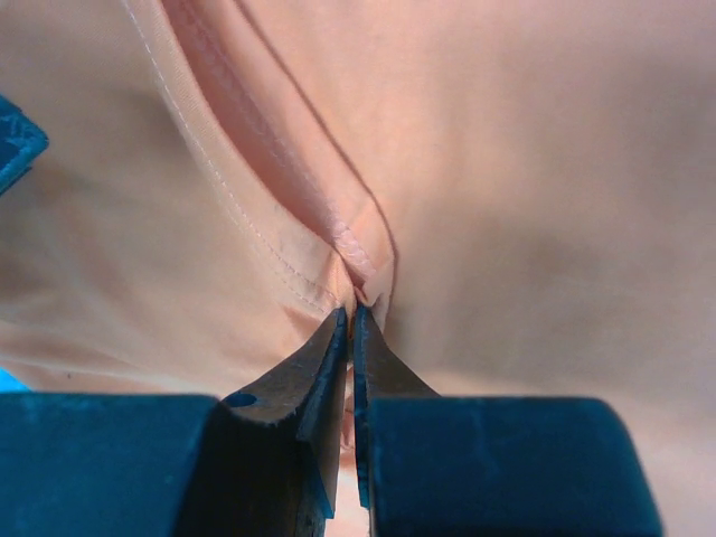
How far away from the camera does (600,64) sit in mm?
100

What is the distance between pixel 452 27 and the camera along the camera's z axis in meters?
0.10

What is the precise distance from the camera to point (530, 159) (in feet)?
0.37

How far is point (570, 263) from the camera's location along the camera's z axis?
123mm

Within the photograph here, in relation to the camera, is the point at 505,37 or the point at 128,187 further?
the point at 128,187

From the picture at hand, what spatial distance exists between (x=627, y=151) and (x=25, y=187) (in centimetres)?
19.3

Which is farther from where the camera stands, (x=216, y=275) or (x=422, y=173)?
(x=216, y=275)

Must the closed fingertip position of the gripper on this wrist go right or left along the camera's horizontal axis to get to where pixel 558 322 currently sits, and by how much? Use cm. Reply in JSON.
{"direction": "right", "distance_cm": 6.4}

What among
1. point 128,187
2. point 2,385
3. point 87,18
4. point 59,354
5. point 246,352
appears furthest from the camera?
point 2,385

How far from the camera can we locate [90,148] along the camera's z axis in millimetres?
145

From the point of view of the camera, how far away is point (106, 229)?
162 mm

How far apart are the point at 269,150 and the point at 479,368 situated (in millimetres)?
99

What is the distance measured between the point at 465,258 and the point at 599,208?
0.04m

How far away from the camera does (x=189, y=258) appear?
0.522ft

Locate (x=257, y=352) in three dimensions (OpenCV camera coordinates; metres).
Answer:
(-0.042, 0.034, 0.171)

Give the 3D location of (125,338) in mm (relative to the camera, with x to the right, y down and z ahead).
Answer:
(-101, 30, 183)

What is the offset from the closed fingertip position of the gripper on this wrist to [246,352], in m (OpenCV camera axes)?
(-0.042, 0.015, 0.023)

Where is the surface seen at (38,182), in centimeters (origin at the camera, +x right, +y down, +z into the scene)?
(-11.7, -3.0, 15.5)

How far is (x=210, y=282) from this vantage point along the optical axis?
0.531 ft

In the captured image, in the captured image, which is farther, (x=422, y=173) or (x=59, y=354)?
(x=59, y=354)

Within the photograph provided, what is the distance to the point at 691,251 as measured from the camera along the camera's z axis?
4.49 inches

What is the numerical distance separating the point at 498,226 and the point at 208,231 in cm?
9.6

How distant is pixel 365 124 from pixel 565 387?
0.347 ft

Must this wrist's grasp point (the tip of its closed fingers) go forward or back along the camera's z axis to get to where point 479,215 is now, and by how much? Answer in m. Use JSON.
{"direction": "back", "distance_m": 0.026}

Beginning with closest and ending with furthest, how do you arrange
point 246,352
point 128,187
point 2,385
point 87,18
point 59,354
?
point 87,18 < point 128,187 < point 246,352 < point 59,354 < point 2,385

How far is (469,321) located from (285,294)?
6.3 cm

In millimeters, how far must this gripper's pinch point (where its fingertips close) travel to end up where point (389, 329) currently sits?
14
